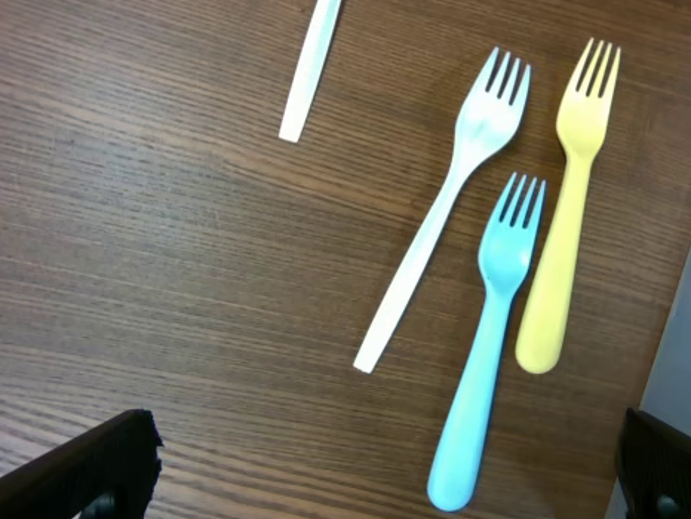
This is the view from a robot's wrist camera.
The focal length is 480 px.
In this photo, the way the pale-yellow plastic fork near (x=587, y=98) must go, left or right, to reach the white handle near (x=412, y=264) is left.
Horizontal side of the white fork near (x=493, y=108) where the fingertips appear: left
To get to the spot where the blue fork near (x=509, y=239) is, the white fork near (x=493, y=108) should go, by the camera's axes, 9 mm to the right, 59 mm down and 8 mm forward.
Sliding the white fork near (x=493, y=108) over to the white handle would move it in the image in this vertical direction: down.
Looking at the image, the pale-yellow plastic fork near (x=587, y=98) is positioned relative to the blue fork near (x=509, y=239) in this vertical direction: up.
